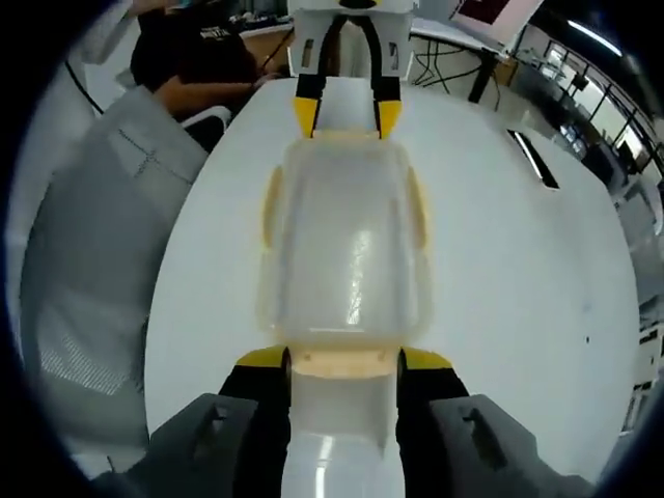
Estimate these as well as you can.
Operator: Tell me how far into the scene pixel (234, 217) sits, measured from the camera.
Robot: 21.1 cm
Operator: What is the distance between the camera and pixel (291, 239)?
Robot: 14.2 cm
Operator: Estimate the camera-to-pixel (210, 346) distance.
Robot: 16.1 cm
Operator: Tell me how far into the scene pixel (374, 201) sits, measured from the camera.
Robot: 14.9 cm
